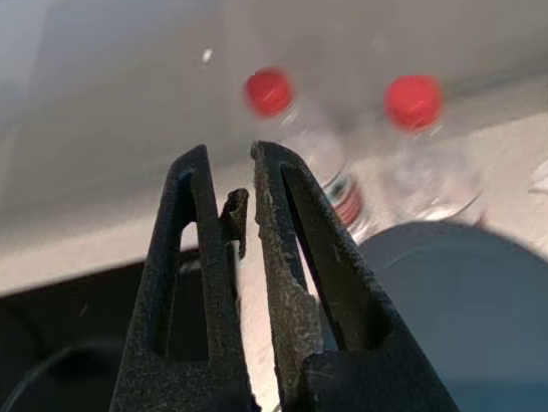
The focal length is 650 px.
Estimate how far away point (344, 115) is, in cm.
59.6
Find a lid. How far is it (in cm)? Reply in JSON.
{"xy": [412, 100], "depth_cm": 37.3}
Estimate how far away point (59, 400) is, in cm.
58.7
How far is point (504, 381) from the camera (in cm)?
21.2
